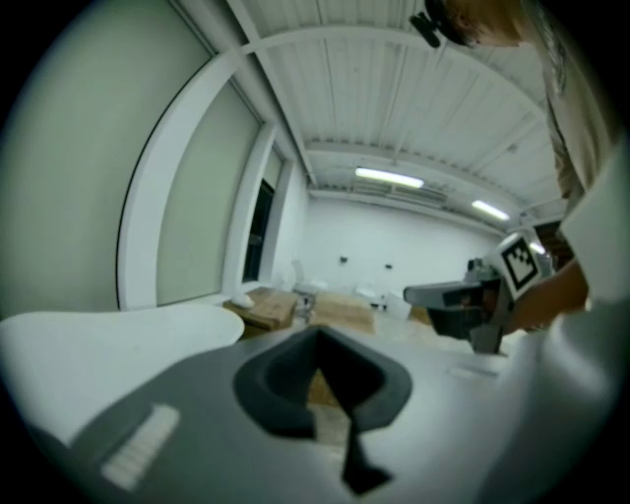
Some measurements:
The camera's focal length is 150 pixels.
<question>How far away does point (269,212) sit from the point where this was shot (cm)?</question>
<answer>229.0</answer>
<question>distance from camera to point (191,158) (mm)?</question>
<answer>827</answer>
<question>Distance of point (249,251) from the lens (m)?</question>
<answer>2.193</answer>
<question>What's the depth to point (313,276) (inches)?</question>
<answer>144.1</answer>
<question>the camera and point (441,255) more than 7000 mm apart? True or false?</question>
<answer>false</answer>
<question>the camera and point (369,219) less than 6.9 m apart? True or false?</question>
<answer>true</answer>
